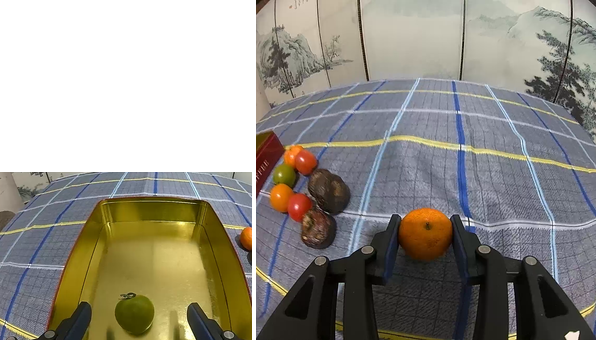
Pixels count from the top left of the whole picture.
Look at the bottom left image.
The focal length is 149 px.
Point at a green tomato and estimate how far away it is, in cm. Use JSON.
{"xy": [134, 314], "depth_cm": 12.4}
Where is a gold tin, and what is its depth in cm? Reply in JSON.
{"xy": [222, 235], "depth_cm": 16.0}
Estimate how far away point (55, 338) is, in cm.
6.7
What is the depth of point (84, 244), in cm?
18.0
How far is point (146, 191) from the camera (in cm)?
33.3
